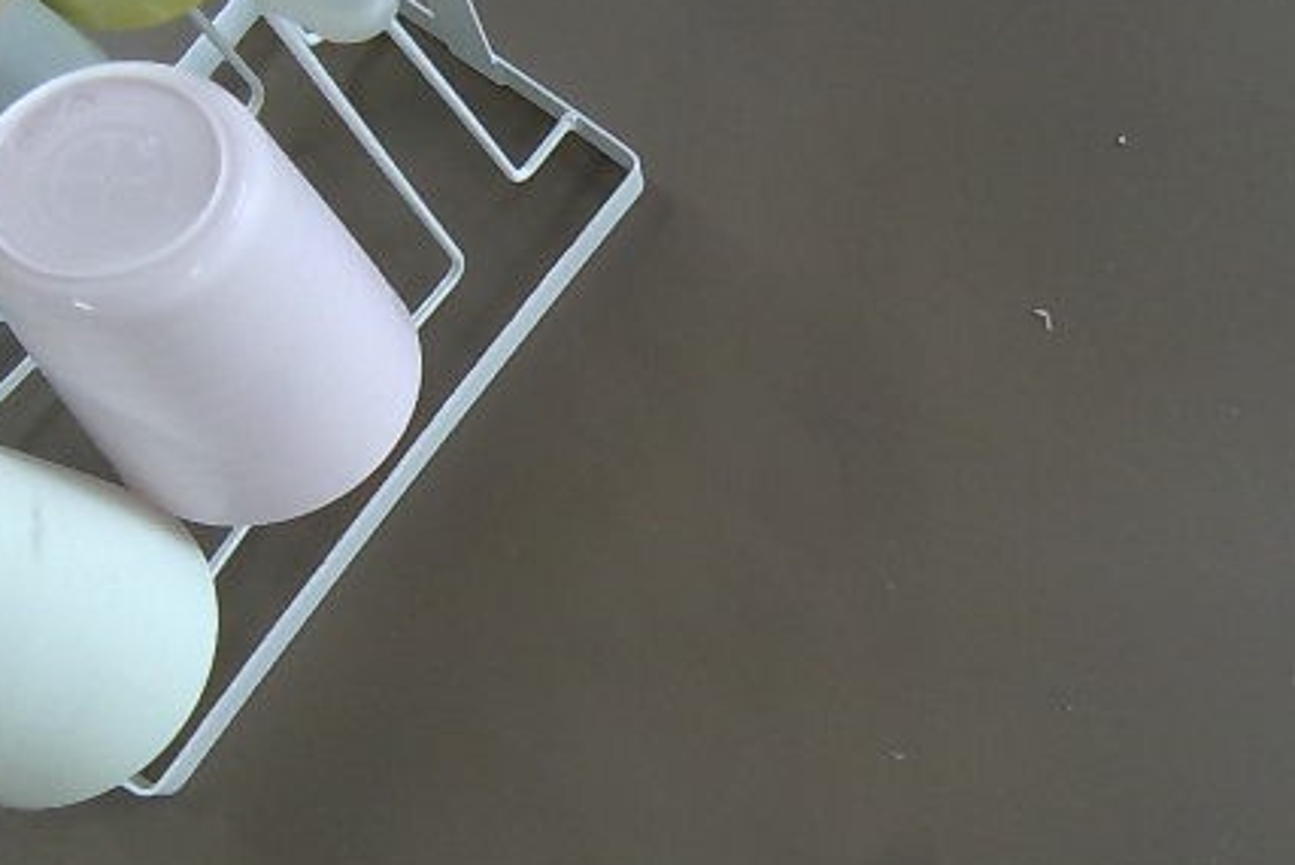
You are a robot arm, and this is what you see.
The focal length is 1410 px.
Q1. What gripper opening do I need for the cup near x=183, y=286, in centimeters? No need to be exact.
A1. The real width of the cup near x=183, y=286 is roughly 6 centimeters.

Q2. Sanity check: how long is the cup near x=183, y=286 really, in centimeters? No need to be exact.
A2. Along its longest axis, the cup near x=183, y=286 measures 10 centimeters.

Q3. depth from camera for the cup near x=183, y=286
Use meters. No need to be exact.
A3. In this image, the depth of the cup near x=183, y=286 is roughly 0.26 meters.

